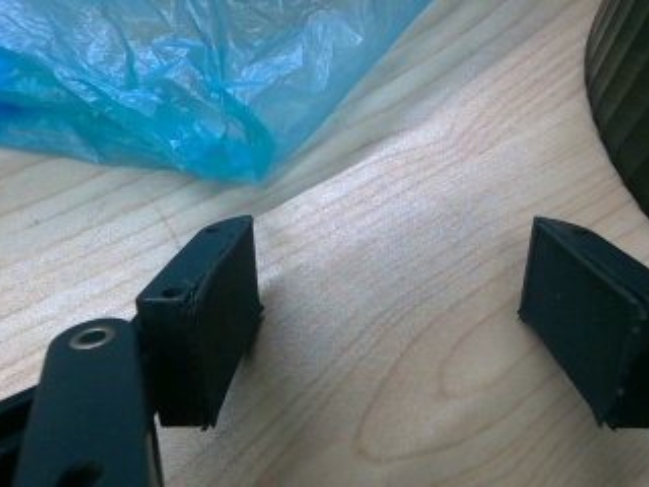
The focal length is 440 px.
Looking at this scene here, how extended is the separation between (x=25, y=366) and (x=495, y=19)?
17.8 centimetres

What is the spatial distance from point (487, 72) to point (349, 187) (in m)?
0.065

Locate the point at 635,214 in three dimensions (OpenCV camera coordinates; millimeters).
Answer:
(86, -8, 114)

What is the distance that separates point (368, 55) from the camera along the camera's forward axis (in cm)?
11.7

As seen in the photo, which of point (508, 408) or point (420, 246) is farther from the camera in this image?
point (420, 246)

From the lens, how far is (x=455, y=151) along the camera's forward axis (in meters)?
0.129

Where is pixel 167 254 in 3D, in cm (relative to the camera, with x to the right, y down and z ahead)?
(-4.1, 0.3, 11.9)

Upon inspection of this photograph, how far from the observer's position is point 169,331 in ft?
0.223

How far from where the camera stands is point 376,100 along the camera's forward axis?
140 mm

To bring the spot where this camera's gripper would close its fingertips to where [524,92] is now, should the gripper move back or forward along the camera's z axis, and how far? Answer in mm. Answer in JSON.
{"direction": "forward", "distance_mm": 25}

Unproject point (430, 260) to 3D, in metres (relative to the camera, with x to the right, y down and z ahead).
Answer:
(0.028, 0.004, 0.113)

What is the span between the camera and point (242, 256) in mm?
87

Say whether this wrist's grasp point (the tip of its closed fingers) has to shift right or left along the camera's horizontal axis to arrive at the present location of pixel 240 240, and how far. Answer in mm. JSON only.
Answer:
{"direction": "left", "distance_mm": 34}

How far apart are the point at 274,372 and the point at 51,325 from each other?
0.057 meters

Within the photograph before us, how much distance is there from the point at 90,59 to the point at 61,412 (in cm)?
7.8

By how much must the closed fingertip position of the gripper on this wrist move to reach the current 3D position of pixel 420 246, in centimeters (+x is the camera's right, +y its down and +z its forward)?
(0.7, -0.7, 0.3)

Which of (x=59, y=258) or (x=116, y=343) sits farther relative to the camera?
(x=59, y=258)

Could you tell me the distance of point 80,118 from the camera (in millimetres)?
129

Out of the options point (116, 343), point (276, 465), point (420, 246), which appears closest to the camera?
point (116, 343)

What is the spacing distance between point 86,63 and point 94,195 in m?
0.042

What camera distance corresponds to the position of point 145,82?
0.103 metres

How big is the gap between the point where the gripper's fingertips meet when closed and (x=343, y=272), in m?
0.013

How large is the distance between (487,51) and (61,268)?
147 mm

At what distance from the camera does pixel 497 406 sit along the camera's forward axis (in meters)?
0.095

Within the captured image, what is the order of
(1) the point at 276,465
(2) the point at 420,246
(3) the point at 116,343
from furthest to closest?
(2) the point at 420,246 → (1) the point at 276,465 → (3) the point at 116,343

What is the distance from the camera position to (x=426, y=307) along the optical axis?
107 millimetres

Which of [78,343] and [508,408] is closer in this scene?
[78,343]
